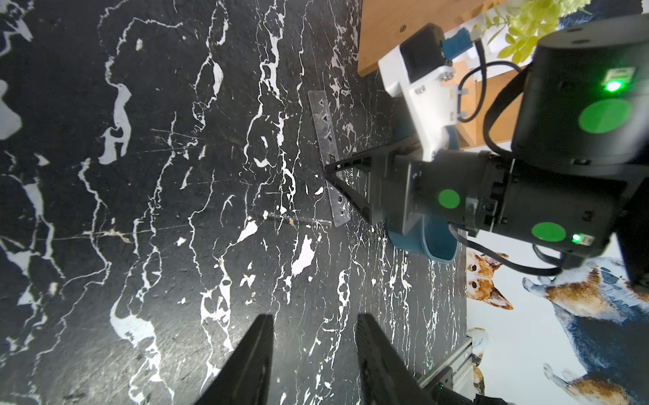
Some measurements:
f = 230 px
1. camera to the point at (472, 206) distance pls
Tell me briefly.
17.6cm from the camera.
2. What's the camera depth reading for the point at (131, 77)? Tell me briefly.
The camera is 15.5cm from the point at (131, 77).
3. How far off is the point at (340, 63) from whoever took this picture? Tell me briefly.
Its depth is about 31.0cm.
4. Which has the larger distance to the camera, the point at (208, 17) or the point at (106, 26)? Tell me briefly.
The point at (208, 17).
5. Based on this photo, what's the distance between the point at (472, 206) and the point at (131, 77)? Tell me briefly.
They're about 26.2cm apart.
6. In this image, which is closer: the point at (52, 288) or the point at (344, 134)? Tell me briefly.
That's the point at (52, 288).
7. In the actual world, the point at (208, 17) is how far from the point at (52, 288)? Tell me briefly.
Straight line: 20.9cm.
